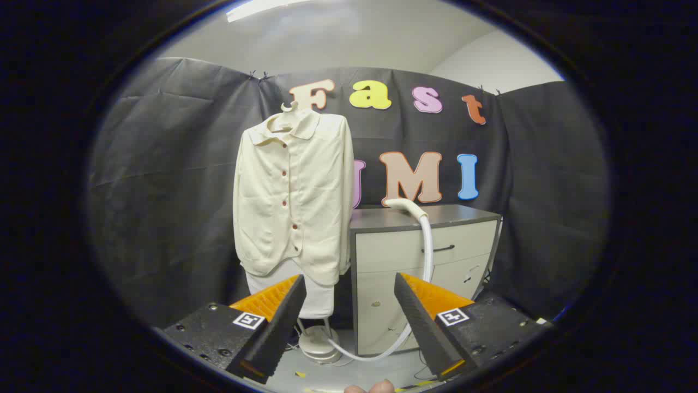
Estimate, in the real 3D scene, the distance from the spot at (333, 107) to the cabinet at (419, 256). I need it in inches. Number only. 35.1
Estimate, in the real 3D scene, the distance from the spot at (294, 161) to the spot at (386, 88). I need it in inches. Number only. 30.3
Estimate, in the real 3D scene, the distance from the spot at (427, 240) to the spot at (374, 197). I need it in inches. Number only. 19.2
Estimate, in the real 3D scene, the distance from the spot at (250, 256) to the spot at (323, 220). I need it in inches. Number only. 11.8
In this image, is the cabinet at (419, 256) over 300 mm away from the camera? yep
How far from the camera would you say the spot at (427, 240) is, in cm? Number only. 44.0
